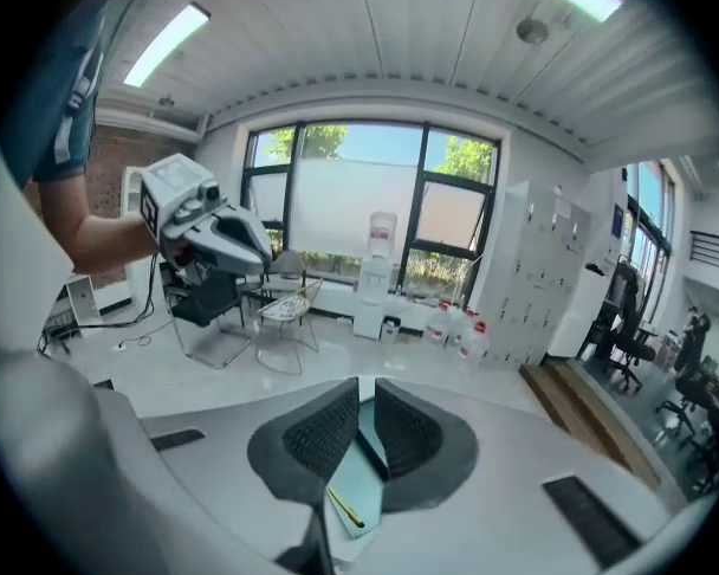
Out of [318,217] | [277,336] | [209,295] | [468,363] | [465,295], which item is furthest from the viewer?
[318,217]

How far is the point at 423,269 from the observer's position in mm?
2392

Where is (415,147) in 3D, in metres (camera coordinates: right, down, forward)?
(0.741, -1.886, 1.976)

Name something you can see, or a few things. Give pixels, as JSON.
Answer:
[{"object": "green box", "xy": [371, 473]}]

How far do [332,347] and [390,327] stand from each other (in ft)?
2.278

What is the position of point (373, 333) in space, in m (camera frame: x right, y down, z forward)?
(0.161, 0.544, 2.087)

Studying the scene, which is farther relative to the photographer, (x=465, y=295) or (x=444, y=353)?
(x=465, y=295)

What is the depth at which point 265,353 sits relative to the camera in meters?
1.636

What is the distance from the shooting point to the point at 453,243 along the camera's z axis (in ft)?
7.337

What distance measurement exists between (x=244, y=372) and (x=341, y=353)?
3.142 feet

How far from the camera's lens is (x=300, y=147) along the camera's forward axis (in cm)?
228.4

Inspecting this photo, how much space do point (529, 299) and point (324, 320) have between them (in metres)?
2.489

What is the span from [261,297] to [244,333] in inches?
29.54

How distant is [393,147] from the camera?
204.7 cm

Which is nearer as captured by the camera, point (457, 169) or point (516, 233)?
point (516, 233)

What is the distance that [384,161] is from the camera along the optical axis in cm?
212.8

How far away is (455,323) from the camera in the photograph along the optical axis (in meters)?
1.933

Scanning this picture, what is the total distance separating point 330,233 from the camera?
2573 millimetres
